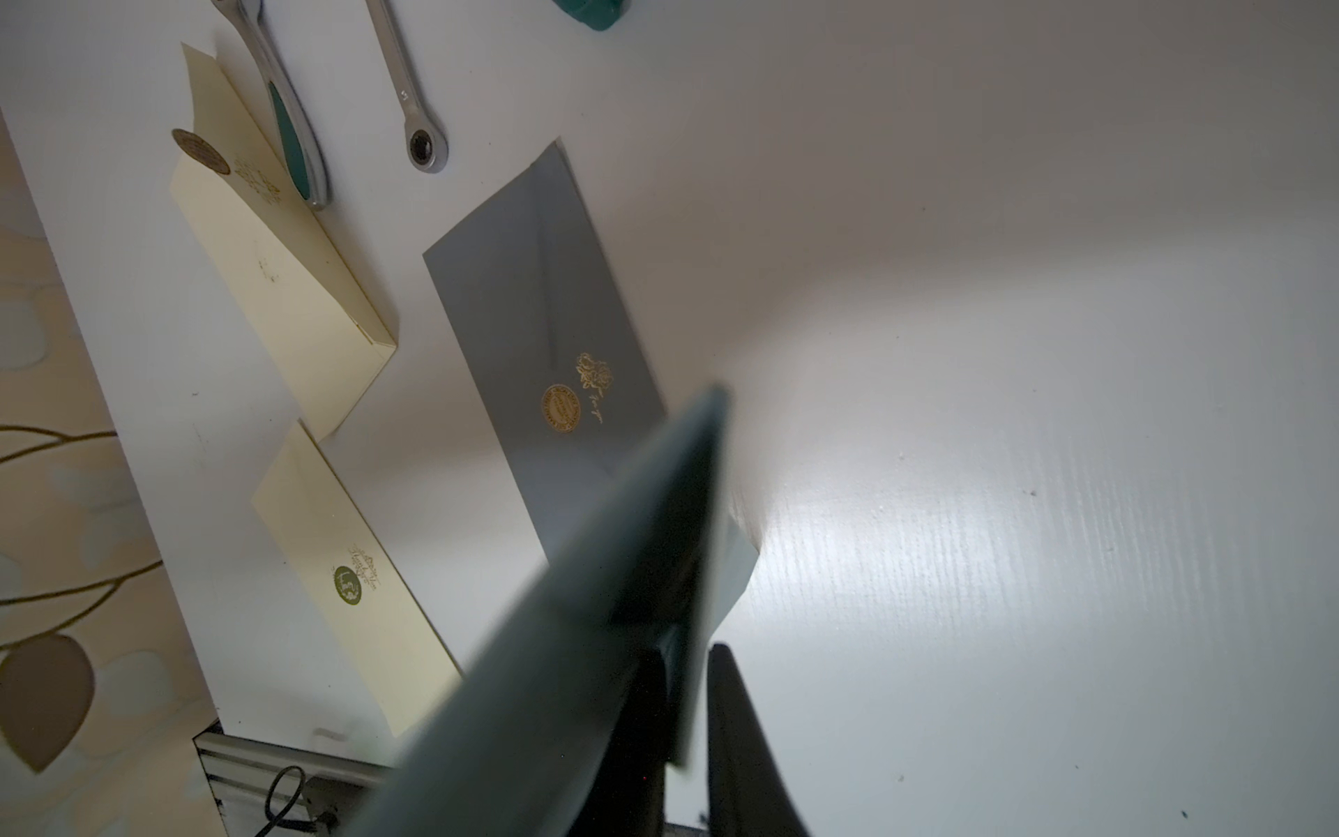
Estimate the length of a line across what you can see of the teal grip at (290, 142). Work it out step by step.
Actual size ≈ 6.5 cm
Edge pixels: (278, 91), (304, 199)
Apparent size = sqrt((304 - 278)^2 + (199 - 91)^2) = 111 px
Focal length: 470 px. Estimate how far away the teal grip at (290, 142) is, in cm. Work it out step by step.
Depth = focal length * actual size / apparent size = 470 * 6.5 / 111 = 27.5 cm
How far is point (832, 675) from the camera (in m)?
0.228
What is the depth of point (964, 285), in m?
0.180
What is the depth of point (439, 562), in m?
0.323
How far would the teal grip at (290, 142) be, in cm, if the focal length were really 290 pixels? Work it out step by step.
Depth = focal length * actual size / apparent size = 290 * 6.5 / 111 = 17.0 cm
